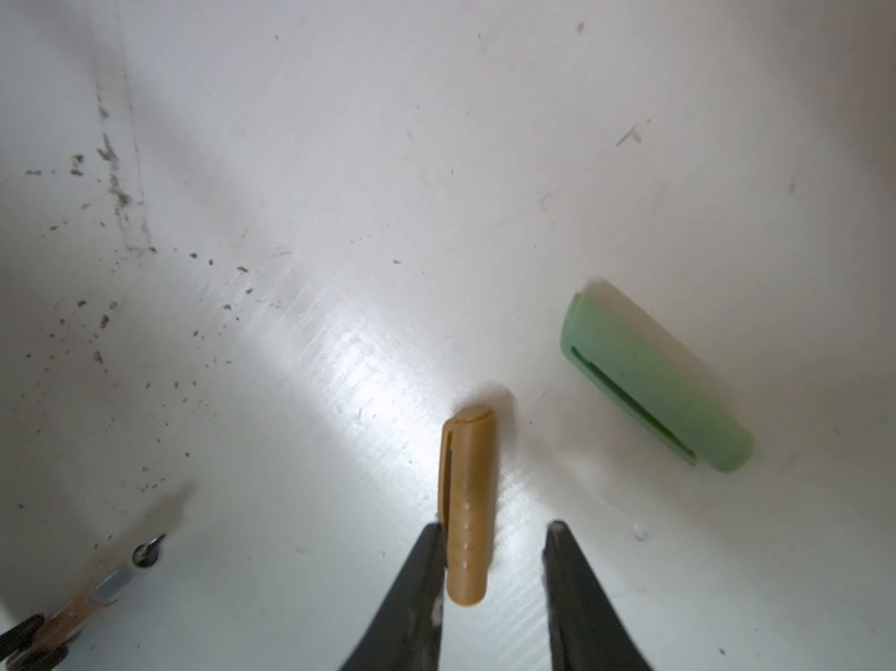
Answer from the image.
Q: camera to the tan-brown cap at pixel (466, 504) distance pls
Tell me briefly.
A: From the lens, the tan-brown cap at pixel (466, 504) is about 11.2 cm away.
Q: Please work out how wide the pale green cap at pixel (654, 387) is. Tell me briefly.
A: To grasp the pale green cap at pixel (654, 387), the gripper must open about 1.8 cm.
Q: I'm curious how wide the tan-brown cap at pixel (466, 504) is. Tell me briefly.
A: The tan-brown cap at pixel (466, 504) is roughly 1.8 cm across.
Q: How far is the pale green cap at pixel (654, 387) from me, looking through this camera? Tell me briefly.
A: The camera sees the pale green cap at pixel (654, 387) at a depth of 9.9 cm.
